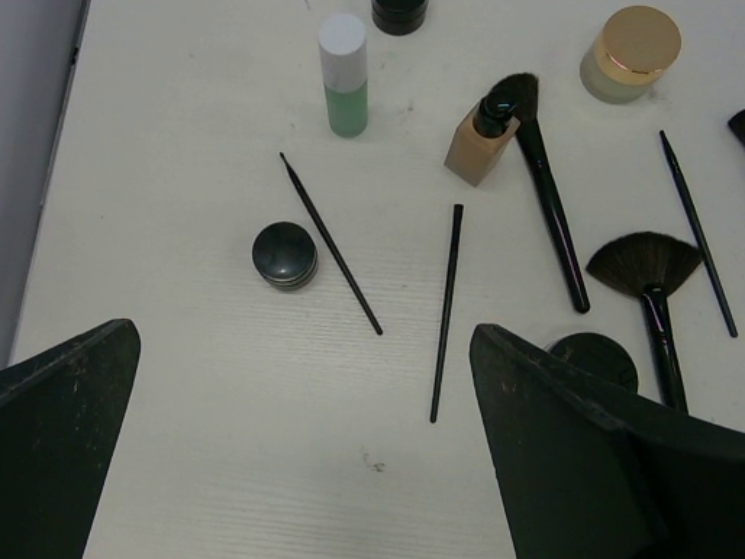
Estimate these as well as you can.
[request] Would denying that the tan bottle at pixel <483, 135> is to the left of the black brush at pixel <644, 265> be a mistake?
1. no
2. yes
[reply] 2.
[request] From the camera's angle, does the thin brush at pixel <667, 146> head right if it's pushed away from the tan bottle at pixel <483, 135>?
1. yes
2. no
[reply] 1.
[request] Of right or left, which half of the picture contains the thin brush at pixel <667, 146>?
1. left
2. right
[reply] 2.
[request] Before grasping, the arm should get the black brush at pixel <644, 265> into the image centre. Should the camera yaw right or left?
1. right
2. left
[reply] 1.
